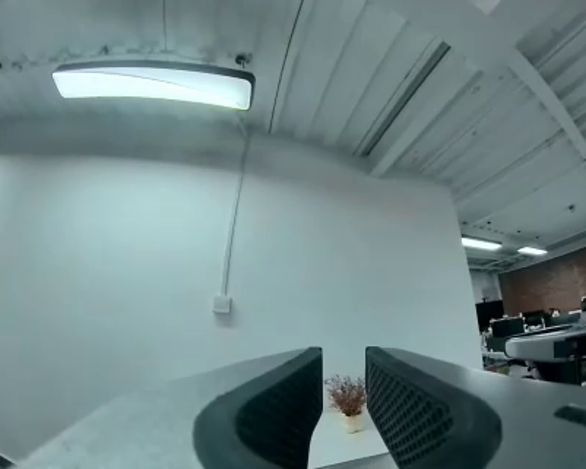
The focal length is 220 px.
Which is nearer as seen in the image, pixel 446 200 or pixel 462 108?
pixel 462 108

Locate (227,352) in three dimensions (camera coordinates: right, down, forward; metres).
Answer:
(-0.363, 0.609, 1.085)

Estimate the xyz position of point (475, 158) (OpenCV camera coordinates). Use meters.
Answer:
(1.703, -0.762, 1.583)

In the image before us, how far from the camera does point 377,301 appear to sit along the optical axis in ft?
4.377

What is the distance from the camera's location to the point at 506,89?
0.906 m

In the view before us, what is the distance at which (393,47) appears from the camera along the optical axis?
3.081 ft

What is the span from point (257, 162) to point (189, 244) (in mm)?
724

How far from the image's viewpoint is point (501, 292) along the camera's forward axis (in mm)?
4016

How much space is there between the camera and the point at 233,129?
64.50 inches

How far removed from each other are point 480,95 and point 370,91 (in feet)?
2.634

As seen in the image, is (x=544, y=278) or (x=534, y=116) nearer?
(x=534, y=116)

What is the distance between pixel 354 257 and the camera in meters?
1.423

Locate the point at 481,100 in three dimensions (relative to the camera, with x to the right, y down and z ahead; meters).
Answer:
(1.279, -0.999, 1.057)

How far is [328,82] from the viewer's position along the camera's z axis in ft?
4.067

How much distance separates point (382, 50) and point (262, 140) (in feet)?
3.398

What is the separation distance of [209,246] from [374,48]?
1471 mm

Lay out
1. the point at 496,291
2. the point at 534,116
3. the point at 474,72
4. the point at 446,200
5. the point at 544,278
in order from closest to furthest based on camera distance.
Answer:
1. the point at 474,72
2. the point at 534,116
3. the point at 446,200
4. the point at 544,278
5. the point at 496,291

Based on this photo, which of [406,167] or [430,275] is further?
[406,167]

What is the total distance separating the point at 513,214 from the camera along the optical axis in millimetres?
2324

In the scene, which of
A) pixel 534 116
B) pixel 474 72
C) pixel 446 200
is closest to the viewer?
pixel 474 72

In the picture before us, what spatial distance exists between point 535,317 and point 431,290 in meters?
3.516

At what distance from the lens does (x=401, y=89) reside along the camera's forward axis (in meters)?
1.177

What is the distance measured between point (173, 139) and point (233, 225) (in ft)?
2.705
